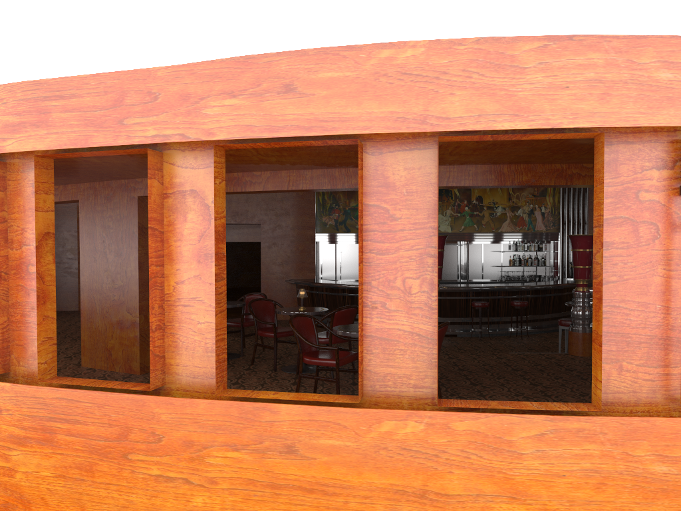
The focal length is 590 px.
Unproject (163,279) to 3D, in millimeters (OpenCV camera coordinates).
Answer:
(-1092, 99, 3633)

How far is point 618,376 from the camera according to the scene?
126 inches

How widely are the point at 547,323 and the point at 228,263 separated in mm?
17499

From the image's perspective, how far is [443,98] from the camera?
306 cm

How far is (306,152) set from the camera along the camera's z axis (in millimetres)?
4887

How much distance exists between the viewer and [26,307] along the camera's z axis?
399 cm

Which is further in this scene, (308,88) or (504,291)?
(504,291)

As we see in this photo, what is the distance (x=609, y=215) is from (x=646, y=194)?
0.22m

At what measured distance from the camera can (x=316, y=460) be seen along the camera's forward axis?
322 centimetres

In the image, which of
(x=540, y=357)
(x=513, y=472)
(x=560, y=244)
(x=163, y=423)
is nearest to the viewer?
(x=513, y=472)

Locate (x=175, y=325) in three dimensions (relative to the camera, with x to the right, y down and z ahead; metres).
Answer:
(-1.02, 0.38, 3.64)

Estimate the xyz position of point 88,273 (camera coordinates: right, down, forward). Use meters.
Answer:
(-3.06, 0.12, 7.17)

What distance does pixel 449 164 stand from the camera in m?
5.58

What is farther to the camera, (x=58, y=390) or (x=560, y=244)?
(x=560, y=244)

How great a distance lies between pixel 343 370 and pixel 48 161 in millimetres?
3206

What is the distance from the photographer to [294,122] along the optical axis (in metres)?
3.20

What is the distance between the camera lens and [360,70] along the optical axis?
3.11m

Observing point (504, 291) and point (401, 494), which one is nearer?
point (401, 494)

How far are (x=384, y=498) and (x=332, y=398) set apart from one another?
598 mm

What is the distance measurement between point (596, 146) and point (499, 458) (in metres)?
1.72

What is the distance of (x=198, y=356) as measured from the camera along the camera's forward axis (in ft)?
11.8

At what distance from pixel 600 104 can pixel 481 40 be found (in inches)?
120

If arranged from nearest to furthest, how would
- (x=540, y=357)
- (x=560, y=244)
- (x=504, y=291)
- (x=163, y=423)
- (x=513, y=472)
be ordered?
(x=513, y=472)
(x=163, y=423)
(x=540, y=357)
(x=504, y=291)
(x=560, y=244)
